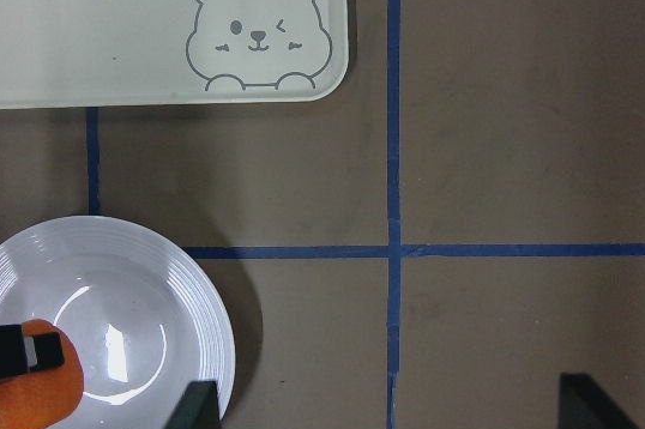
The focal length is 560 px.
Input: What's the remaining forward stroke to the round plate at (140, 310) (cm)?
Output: 28.8
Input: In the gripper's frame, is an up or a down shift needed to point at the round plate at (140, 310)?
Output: down
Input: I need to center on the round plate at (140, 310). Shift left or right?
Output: left
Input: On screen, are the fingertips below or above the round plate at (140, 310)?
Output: below
